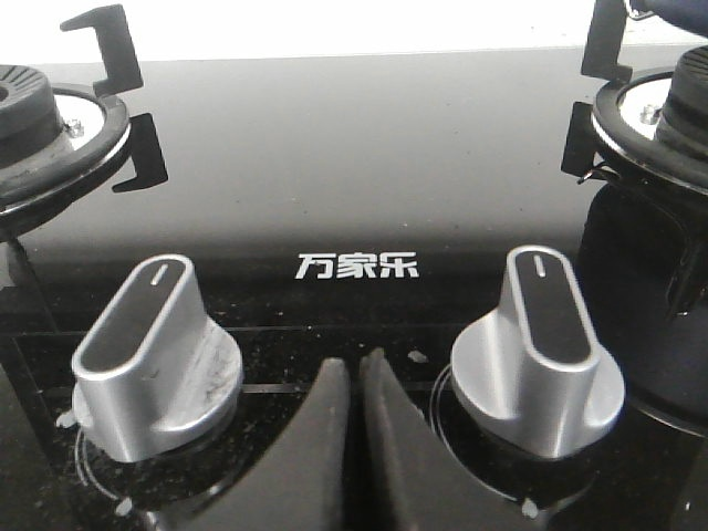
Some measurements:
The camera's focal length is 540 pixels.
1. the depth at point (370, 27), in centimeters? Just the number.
53.1
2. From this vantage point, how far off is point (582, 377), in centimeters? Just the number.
11.8
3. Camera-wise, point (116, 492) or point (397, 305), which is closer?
point (116, 492)
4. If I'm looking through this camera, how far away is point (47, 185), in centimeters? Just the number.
27.0
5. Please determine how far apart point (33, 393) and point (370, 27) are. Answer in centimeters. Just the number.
45.5
